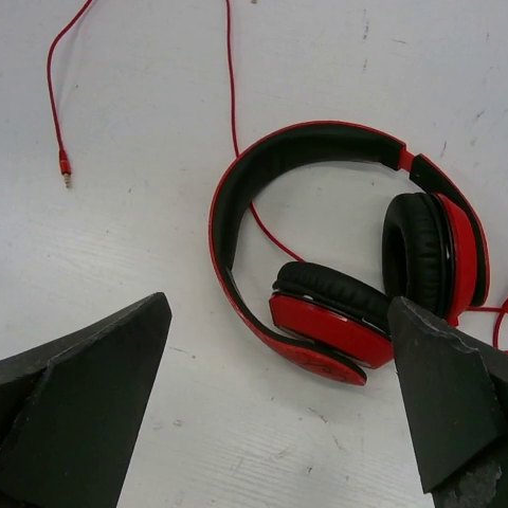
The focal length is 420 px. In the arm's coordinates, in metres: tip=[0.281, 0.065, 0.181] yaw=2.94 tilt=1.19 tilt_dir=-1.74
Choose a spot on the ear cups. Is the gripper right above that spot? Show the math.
Ear cups: pixel (327, 319)
Where the gripper would land: (298, 338)
Gap right in the picture ~ 0.018 m
Gap up in the picture ~ 0.009 m
Picture right, in the arm's axes = (cos(yaw), sin(yaw)) = (cos(2.94), sin(2.94)) = (-0.980, 0.200)
Picture up, in the arm's axes = (-sin(yaw), cos(yaw)) = (-0.200, -0.980)
Move = gap right * picture right + gap up * picture up = 0.018 * (-0.980, 0.200) + 0.009 * (-0.200, -0.980) = (-0.019, -0.005) m
Target = tip + move = (0.281, 0.065) + (-0.019, -0.005) = (0.262, 0.060) m
Length of the move = sqrt((-0.019)**2 + (-0.005)**2) = 0.01965 m
Lined up (within 0.02 m)? 0.01965 < 0.02, so yes
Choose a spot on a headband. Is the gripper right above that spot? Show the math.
Headband: pixel (306, 138)
Where the gripper would land: (298, 338)
Gap right in the picture ~ 0.003 m
Gap up in the picture ~ 0.154 m
Picture right, in the arm's axes = (cos(yaw), sin(yaw)) = (cos(2.94), sin(2.94)) = (-0.980, 0.200)
Picture up, in the arm's axes = (-sin(yaw), cos(yaw)) = (-0.200, -0.980)
Move = gap right * picture right + gap up * picture up = 0.003 * (-0.980, 0.200) + 0.154 * (-0.200, -0.980) = (-0.034, -0.150) m
Target = tip + move = (0.281, 0.065) + (-0.034, -0.150) = (0.247, -0.085) m
Length of the move = sqrt((-0.034)**2 + (-0.150)**2) = 0.154 m
Lined up (within 0.02 m)? 0.154 >= 0.02, so no
